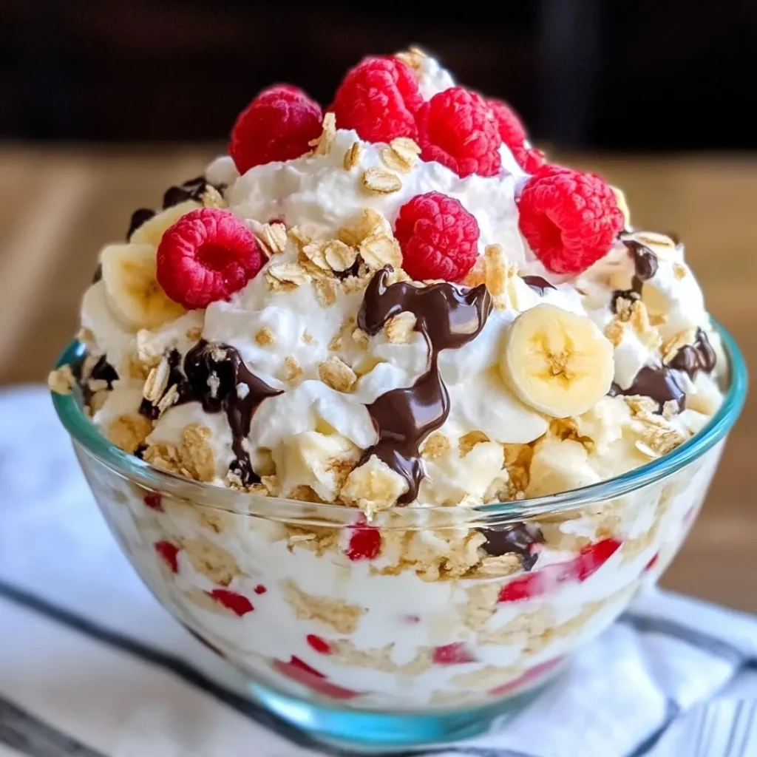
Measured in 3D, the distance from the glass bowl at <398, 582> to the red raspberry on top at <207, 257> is 9.1 cm.
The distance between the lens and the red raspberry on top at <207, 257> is 37.6 cm.
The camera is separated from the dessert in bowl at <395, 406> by 34.7 cm.
